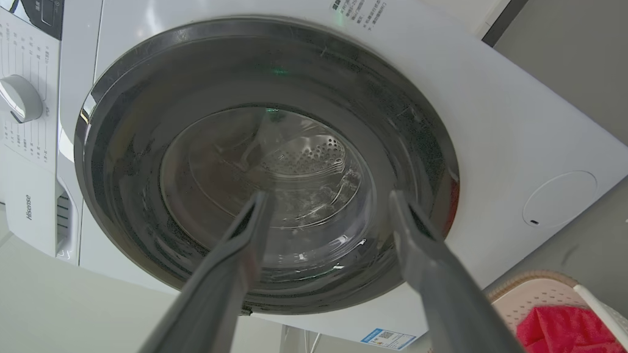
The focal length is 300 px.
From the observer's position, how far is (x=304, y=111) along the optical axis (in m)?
0.337

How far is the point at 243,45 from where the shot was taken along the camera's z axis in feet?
0.914

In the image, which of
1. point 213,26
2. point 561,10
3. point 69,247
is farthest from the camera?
point 561,10

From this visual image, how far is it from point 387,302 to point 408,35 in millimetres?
486

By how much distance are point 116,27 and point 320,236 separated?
395 millimetres

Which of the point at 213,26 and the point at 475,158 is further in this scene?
the point at 475,158

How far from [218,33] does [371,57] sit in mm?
138

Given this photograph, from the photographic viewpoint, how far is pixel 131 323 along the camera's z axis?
1.188 metres

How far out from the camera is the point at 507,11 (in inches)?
33.89

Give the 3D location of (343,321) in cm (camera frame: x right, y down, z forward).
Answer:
(6.1, 30.8, 62.9)

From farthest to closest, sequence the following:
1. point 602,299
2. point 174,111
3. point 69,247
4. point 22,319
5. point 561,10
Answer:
point 22,319 → point 561,10 → point 69,247 → point 602,299 → point 174,111

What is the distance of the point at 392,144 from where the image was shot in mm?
348

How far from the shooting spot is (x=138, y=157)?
0.370 metres

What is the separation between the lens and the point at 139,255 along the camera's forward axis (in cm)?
46.4

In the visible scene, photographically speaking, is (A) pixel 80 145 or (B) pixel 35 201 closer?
(A) pixel 80 145

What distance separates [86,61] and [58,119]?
9.6 centimetres

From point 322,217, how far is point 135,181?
28.1 centimetres

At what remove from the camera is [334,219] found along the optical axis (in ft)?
1.672

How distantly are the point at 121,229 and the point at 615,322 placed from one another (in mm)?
596

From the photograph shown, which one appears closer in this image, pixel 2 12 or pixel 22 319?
pixel 2 12

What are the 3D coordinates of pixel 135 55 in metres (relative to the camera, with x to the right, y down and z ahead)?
(-0.164, -0.111, 0.281)

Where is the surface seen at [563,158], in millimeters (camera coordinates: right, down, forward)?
(344, -25, 395)

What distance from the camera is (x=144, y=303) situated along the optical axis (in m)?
1.228
